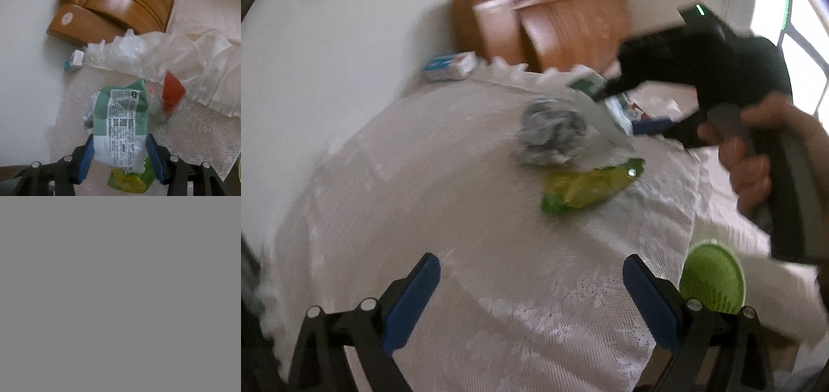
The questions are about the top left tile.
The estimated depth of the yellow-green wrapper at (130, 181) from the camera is 0.119 m.
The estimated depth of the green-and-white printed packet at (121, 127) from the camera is 0.109 m.
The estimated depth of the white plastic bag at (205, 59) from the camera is 0.109 m.
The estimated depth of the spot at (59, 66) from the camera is 0.437 m.
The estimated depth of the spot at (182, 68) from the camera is 0.136 m.
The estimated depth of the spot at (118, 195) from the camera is 0.159 m.
